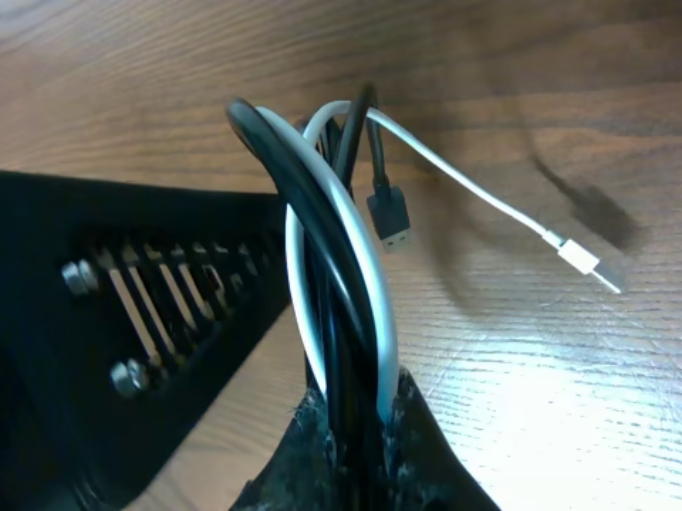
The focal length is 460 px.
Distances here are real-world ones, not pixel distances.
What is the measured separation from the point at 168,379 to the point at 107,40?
0.401m

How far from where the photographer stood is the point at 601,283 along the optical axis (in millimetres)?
192

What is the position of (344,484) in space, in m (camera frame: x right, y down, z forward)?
(0.001, 0.035, 0.069)

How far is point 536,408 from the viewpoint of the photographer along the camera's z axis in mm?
212

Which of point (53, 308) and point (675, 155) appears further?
point (675, 155)

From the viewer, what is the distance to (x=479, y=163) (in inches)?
8.59

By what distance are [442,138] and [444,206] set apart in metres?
0.034

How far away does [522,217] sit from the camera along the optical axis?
208 millimetres

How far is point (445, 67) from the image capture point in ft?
0.735

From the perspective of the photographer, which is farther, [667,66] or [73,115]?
[73,115]

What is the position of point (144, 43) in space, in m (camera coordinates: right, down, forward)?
(-0.155, -0.168, 0.364)

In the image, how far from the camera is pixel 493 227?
0.710 ft

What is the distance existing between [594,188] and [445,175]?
67mm

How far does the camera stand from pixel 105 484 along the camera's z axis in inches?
3.07

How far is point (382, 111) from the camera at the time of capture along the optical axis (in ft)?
0.805

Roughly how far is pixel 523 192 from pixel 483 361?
0.083m

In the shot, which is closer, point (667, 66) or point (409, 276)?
point (667, 66)
